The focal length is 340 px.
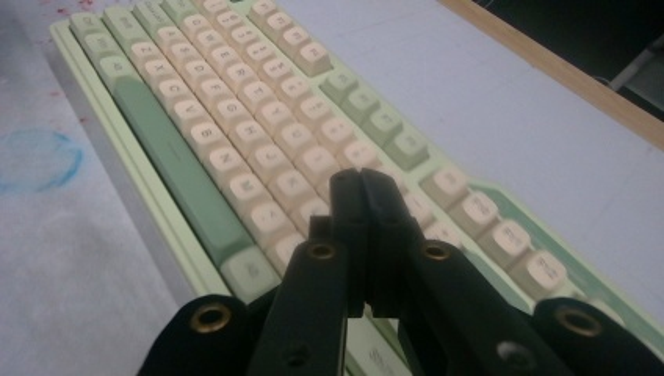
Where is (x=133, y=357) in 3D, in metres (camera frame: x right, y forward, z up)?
(-0.077, 0.132, -0.067)

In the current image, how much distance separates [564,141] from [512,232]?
16.2cm

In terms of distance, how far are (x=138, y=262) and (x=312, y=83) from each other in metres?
0.13

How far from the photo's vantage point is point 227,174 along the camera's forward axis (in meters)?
0.16

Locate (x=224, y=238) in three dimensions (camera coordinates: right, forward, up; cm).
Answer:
(-4.2, 13.8, -2.1)

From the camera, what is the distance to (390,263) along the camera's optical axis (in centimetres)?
7.7

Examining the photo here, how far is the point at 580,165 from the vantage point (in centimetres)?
25.1

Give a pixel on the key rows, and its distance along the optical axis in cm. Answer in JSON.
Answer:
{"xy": [259, 148], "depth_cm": 16.9}

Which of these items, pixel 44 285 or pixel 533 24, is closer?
pixel 44 285

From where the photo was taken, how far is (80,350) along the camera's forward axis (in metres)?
0.13

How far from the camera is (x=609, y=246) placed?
211 millimetres

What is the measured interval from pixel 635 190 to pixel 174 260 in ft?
1.02

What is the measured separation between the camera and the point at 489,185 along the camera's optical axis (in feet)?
0.59

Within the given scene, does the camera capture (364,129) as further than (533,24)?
No

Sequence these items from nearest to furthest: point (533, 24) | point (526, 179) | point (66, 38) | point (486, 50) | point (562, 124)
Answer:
point (66, 38) < point (526, 179) < point (562, 124) < point (486, 50) < point (533, 24)

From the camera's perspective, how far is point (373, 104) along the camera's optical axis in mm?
188

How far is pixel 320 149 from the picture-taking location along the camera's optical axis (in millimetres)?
170

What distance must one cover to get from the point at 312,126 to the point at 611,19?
156.2cm
